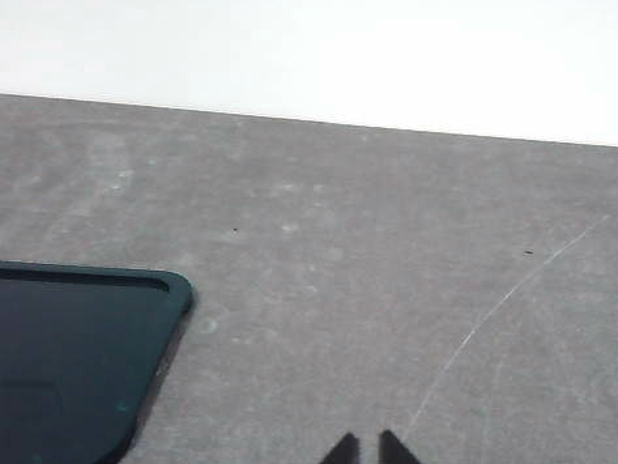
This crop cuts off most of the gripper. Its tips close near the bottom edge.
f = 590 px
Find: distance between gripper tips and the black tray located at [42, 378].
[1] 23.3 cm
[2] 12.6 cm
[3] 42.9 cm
[1] 23.3 cm
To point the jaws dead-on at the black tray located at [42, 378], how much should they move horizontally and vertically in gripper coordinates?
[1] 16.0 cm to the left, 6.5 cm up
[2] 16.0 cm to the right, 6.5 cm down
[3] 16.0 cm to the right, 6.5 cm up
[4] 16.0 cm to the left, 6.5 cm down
[4] 16.0 cm to the left, 6.5 cm down
